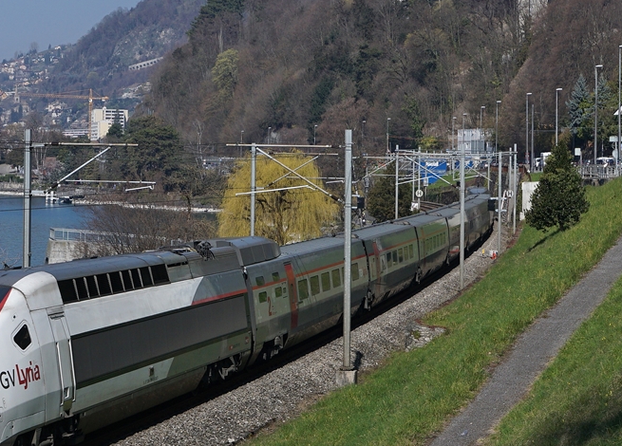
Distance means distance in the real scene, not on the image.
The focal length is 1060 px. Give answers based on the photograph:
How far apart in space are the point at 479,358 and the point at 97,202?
5103 centimetres

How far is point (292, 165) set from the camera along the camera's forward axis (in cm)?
6712

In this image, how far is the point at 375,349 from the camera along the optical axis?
32185 millimetres

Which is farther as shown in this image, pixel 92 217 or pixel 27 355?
pixel 92 217

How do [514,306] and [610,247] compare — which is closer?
[514,306]

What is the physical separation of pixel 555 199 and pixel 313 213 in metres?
19.5

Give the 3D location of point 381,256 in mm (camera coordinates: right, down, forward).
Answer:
(2485, 1198, 37819)

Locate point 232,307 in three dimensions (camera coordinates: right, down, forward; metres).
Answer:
(-1.89, 2.03, 25.24)

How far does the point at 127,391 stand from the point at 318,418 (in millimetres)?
4835

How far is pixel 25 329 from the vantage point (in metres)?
17.4

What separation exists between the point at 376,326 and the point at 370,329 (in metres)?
0.62

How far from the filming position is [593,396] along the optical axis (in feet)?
56.5

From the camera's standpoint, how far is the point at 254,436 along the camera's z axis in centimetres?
2225

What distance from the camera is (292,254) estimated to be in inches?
1192

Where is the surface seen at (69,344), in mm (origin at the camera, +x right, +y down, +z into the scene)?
(-4247, 2150, 18469)

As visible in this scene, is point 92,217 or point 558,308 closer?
point 558,308

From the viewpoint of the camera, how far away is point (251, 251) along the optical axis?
1071 inches

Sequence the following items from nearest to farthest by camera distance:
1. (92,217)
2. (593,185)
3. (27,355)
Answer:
1. (27,355)
2. (593,185)
3. (92,217)

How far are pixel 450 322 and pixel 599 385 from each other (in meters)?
18.4

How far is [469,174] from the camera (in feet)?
255

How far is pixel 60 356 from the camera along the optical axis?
1817 centimetres

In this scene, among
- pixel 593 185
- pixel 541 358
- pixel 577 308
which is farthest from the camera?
pixel 593 185

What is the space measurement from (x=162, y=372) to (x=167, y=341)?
0.65 m
